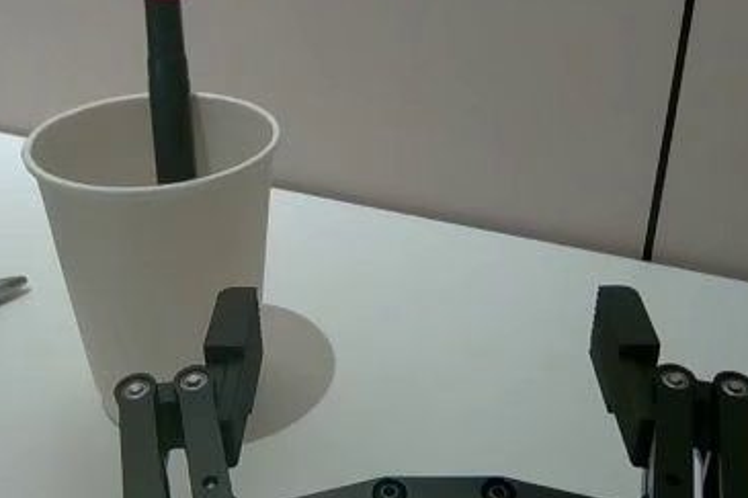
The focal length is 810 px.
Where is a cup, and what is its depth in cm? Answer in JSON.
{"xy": [148, 249], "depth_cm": 26.0}
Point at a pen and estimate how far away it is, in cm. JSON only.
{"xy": [164, 48], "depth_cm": 31.1}
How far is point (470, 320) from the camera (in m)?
0.378
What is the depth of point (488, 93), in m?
0.432
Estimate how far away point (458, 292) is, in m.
0.400
